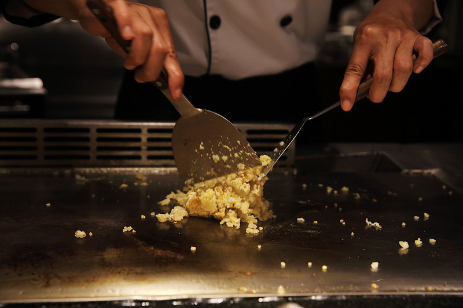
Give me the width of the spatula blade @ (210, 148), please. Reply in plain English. 10.1 cm, roughly.
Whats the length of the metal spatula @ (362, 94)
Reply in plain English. Best guess, 26.0 cm.
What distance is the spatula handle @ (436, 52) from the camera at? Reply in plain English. About 78.2 cm.
